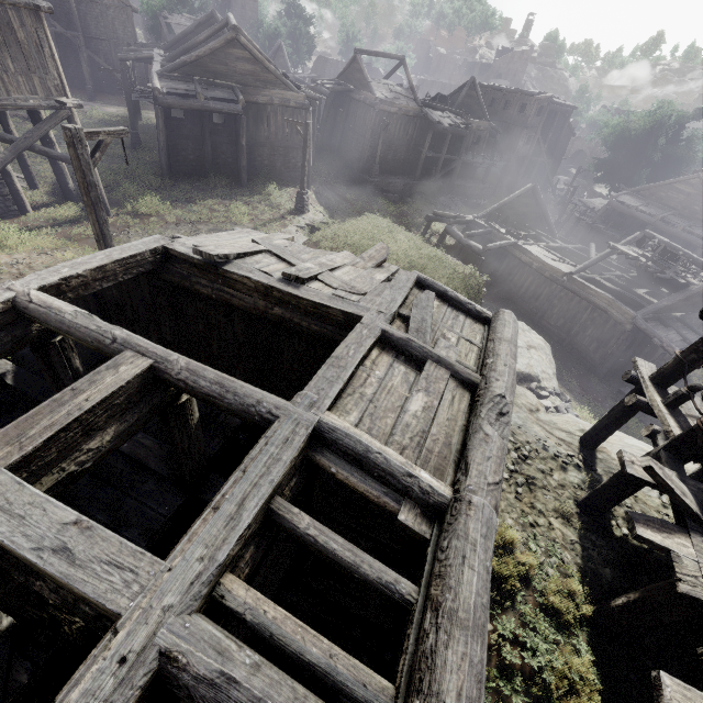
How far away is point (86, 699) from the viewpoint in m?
2.11

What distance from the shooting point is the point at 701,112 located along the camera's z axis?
37281 mm

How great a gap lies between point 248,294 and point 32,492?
427 centimetres

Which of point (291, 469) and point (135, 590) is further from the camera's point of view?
point (291, 469)

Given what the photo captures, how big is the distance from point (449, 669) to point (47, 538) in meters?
3.21

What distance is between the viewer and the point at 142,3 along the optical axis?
41.9 meters

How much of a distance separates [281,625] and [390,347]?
12.4 feet

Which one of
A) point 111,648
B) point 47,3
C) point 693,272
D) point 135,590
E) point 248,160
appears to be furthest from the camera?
point 248,160

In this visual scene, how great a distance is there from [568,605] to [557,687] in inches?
46.9

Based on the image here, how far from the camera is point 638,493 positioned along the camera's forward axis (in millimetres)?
8680

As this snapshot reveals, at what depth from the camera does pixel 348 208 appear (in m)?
30.1

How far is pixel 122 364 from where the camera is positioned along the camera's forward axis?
165 inches

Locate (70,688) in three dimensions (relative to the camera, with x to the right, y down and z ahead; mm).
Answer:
(-1714, 2056, 2146)

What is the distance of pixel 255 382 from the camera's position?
26.0 feet

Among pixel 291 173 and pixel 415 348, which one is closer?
pixel 415 348

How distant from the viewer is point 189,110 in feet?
71.6

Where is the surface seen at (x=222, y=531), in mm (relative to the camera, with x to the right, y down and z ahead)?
(-1088, 1514, 2963)

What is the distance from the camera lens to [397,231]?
2070 cm

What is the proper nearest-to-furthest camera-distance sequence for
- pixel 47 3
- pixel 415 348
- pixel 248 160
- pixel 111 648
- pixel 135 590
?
pixel 111 648 < pixel 135 590 < pixel 415 348 < pixel 47 3 < pixel 248 160

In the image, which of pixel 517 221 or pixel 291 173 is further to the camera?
pixel 517 221

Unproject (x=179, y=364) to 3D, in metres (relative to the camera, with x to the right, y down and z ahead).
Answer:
(-2.11, 0.15, 4.30)

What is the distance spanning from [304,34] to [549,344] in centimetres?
7784

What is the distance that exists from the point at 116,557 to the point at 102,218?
922cm
